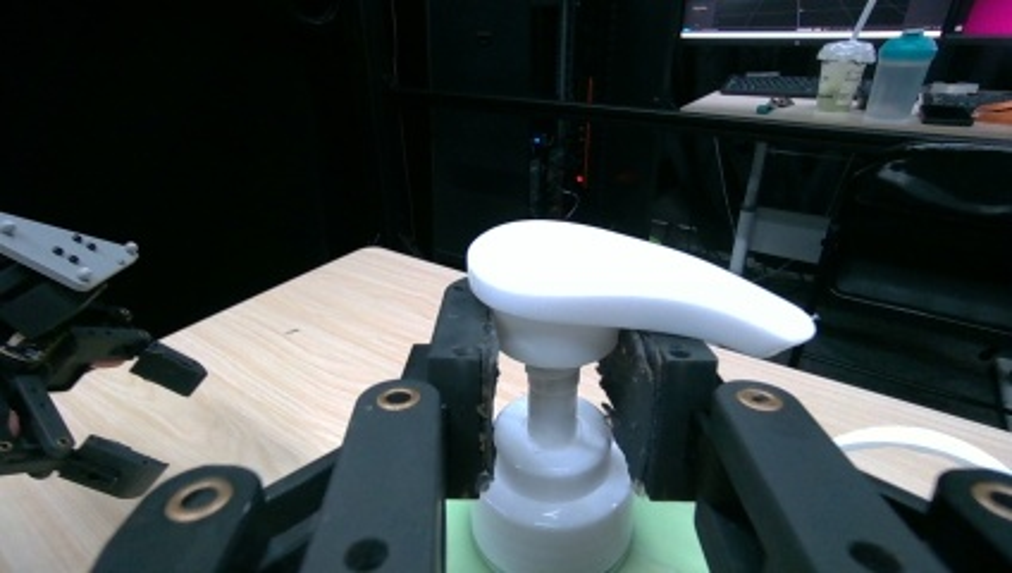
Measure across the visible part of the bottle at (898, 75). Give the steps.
Actual size ~ 8.9 cm
Opposite edges: (876, 66), (922, 85)
Size in pixels = sqrt((922 - 876)**2 + (85 - 66)**2) = 50 px
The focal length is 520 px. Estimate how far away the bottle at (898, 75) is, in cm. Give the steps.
Distance = focal length * actual size / size in pixels = 520 * 8.9 / 50 = 92.6 cm
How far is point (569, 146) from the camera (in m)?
2.10
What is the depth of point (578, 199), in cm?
216.4
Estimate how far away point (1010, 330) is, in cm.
94.7
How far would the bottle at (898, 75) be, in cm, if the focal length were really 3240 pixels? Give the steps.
Distance = focal length * actual size / size in pixels = 3240 * 8.9 / 50 = 576.7 cm
